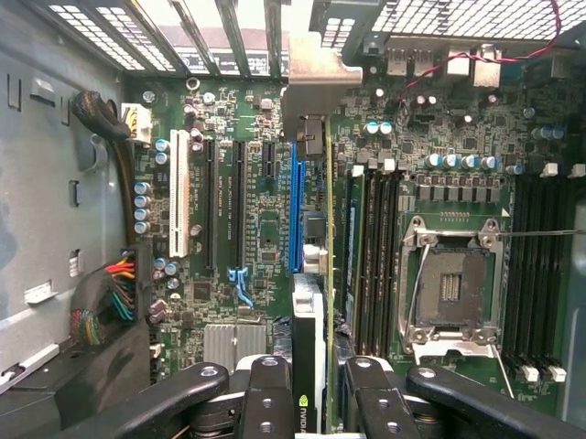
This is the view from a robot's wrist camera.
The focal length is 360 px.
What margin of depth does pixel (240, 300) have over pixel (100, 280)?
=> 0.060 metres.
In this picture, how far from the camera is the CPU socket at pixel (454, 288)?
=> 0.265 metres.
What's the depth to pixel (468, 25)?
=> 0.202 metres.
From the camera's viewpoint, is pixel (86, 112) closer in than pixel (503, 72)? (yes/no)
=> Yes.
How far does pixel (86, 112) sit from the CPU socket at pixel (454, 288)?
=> 0.263 metres.
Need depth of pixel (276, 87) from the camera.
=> 0.252 metres.
